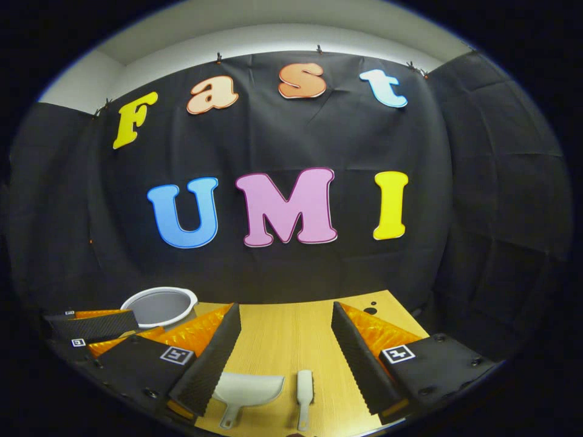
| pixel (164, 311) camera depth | 364 millimetres |
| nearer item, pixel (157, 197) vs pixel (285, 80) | Pixel (285, 80) |
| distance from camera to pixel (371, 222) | 586 millimetres |
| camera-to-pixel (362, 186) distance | 555 millimetres |
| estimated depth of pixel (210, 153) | 510 millimetres |
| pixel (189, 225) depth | 561 millimetres |
